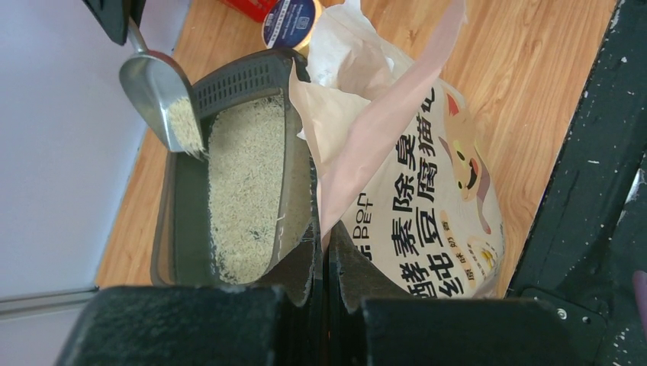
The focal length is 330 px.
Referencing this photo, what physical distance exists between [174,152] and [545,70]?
1.659 ft

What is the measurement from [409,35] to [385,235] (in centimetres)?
36.5

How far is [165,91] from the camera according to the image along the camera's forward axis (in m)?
0.42

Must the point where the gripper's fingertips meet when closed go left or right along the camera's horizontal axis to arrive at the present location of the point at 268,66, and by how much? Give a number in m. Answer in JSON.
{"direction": "left", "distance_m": 0.081}

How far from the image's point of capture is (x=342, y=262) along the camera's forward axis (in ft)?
0.31

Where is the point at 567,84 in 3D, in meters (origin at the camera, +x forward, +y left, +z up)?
(0.346, -0.252, 0.108)

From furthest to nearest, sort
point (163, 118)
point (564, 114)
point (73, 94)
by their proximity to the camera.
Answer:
point (73, 94) → point (163, 118) → point (564, 114)

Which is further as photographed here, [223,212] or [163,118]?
[223,212]

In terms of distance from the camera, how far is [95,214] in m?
0.69

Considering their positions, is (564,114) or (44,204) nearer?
(564,114)

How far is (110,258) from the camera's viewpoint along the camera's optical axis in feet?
2.25

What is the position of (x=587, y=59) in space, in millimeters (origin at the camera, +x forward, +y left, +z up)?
(340, -269, 133)

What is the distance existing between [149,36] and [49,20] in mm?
162

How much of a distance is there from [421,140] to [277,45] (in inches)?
14.84

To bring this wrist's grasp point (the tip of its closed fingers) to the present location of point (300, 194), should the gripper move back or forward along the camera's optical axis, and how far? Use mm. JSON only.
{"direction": "forward", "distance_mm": 237}

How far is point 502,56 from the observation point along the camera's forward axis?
0.38m

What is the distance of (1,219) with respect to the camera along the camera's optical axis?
1.847 ft

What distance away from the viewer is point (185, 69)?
661 millimetres

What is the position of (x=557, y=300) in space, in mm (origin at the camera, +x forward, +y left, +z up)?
(316, -221, -111)

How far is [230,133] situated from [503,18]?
42.6cm

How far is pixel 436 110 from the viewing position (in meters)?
0.22

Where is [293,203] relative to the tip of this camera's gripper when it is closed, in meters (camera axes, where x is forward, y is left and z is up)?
(0.226, 0.040, -0.003)

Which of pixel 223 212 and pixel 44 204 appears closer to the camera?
pixel 223 212

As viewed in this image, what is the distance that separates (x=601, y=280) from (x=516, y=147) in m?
0.15

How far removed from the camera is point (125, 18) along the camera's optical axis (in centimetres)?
33.5

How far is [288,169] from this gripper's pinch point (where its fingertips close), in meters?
0.24

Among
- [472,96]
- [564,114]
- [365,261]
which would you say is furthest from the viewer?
[472,96]
